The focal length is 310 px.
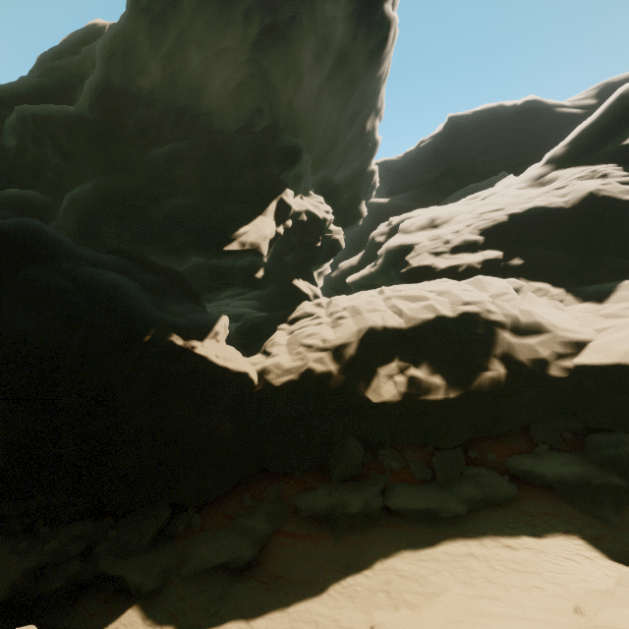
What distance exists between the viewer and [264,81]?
57.2 feet

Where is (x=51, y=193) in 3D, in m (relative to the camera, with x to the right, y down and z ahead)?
(-15.01, -6.93, 17.95)

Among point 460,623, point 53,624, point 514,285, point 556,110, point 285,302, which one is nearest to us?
point 460,623

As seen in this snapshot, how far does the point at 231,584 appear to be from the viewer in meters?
8.93

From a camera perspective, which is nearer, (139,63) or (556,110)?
(139,63)

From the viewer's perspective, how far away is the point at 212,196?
1452 cm

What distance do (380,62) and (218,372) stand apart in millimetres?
26251

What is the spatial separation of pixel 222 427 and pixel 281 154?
512 inches

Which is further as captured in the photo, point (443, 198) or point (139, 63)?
point (443, 198)

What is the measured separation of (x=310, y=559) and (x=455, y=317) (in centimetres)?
983

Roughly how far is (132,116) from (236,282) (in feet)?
40.4

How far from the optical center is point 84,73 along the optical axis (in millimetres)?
25797

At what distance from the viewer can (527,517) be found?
876 cm

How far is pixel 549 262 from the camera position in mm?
16266

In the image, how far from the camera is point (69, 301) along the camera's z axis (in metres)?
8.10

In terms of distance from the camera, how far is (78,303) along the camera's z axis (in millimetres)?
8266

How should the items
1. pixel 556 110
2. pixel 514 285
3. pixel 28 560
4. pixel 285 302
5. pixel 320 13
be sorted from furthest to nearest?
pixel 556 110, pixel 320 13, pixel 285 302, pixel 514 285, pixel 28 560

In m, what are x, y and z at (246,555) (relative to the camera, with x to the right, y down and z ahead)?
(-2.06, 7.27, 9.48)

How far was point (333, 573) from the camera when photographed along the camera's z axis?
848 cm

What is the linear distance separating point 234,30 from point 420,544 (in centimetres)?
2438

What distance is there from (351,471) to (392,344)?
4912 millimetres

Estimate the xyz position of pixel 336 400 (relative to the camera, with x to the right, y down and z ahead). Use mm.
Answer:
(790, 3072, 11234)

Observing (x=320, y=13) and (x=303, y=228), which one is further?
(x=320, y=13)
